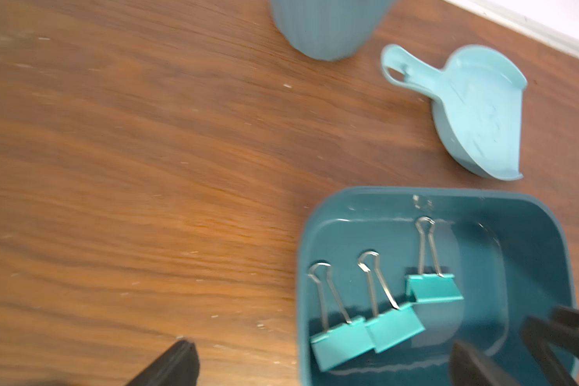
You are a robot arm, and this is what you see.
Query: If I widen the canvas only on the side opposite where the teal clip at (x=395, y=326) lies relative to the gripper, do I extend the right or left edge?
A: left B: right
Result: A
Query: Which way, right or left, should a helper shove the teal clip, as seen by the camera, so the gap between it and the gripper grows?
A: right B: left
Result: A
